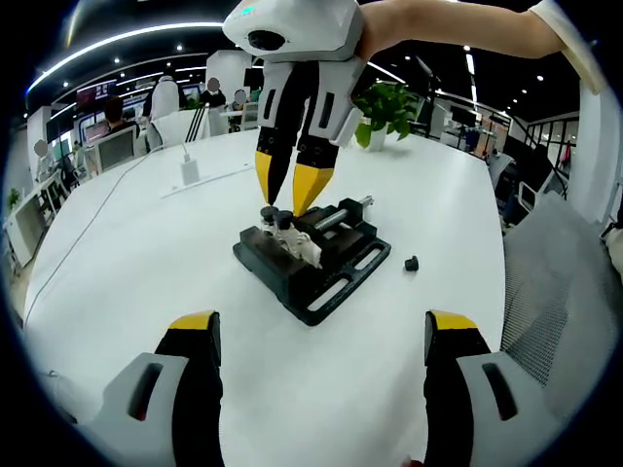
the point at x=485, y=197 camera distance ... 19.5 inches.
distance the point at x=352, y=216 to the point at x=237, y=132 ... 39.0 inches.
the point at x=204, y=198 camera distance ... 13.5 inches.
